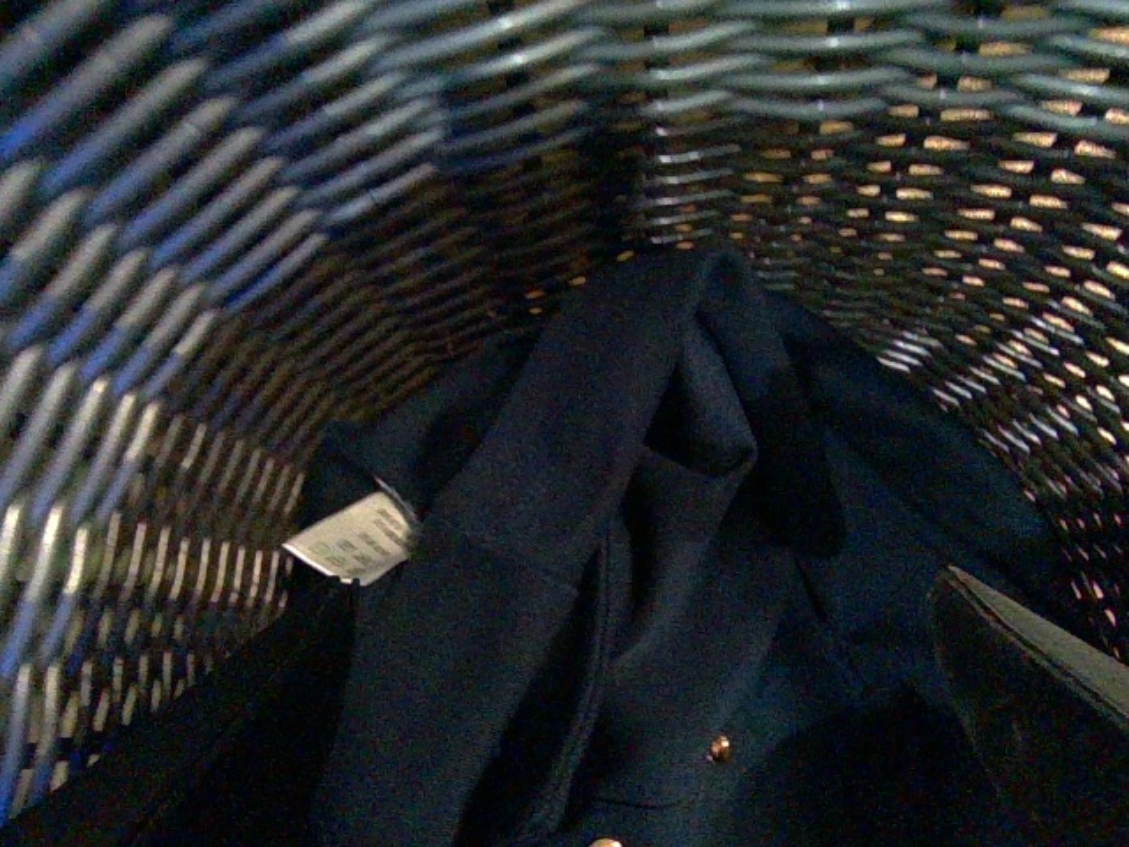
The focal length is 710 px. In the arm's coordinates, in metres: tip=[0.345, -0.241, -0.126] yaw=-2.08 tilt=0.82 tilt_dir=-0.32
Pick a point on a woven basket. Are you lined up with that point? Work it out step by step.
Woven basket: pixel (194, 284)
Going straight down, the gripper lands at: (660, 609)
Offset right in the picture ≈ -0.093 m
Offset up in the picture ≈ 0.064 m
Picture right, in the arm's axes = (cos(yaw), sin(yaw)) = (cos(-2.08), sin(-2.08)) = (-0.487, -0.873)
Picture up, in the arm's axes = (-sin(yaw), cos(yaw)) = (0.873, -0.487)
Move = offset right × picture right + offset up × picture up = -0.093 × (-0.487, -0.873) + 0.064 × (0.873, -0.487) = (0.101, 0.050) m
Goal = tip + move = (0.345, -0.241) + (0.101, 0.050) = (0.446, -0.191) m
Length of the move = √(0.101² + 0.050²) = 0.113 m
Lined up (within 0.02 m)? 0.113 ≥ 0.02, so no
